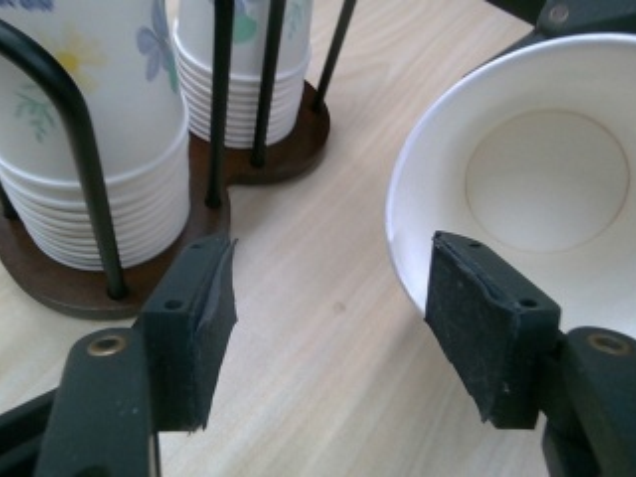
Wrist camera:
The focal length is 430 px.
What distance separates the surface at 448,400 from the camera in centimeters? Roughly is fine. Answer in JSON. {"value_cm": 20}
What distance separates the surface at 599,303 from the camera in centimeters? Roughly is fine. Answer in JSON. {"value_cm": 12}
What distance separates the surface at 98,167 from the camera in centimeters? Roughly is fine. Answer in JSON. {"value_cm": 11}
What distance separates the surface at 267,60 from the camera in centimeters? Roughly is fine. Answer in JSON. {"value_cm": 19}
